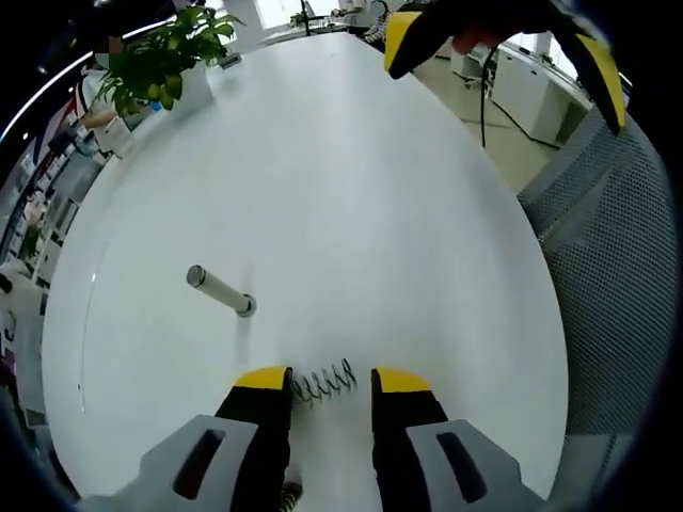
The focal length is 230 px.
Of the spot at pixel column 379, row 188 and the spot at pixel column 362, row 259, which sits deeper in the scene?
spot at pixel column 379, row 188
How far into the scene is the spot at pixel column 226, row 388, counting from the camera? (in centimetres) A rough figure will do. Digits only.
13
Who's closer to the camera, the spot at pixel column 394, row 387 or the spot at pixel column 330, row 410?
spot at pixel column 394, row 387
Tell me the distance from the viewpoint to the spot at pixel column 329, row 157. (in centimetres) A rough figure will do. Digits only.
20
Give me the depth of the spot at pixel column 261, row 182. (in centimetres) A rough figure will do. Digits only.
20
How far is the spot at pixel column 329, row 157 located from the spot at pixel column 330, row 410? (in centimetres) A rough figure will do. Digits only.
21
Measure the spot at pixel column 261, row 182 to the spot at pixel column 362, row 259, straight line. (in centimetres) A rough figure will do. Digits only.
13
